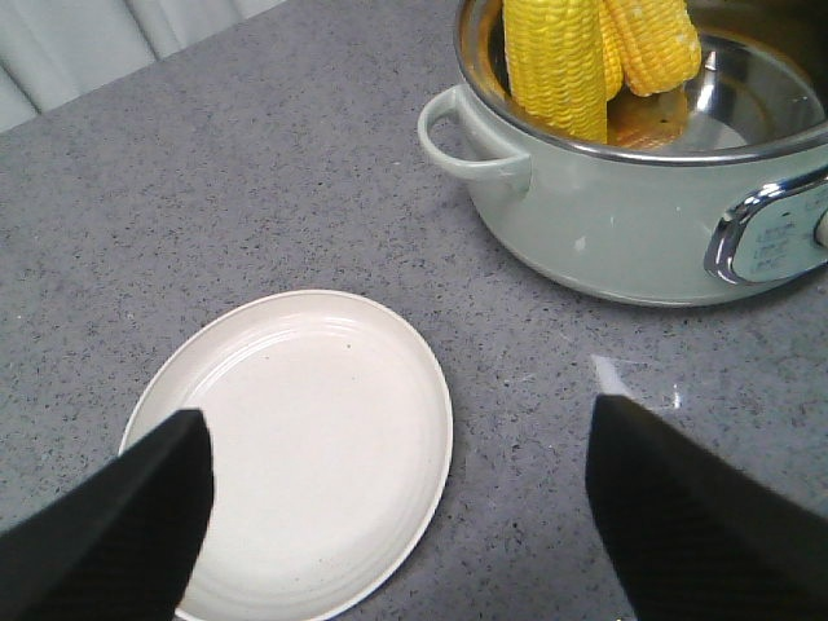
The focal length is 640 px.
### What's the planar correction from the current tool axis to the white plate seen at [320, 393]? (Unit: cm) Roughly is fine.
4 cm to the left / 14 cm down

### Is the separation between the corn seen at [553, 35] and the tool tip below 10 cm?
No

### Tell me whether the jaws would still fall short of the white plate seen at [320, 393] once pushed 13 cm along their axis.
Yes

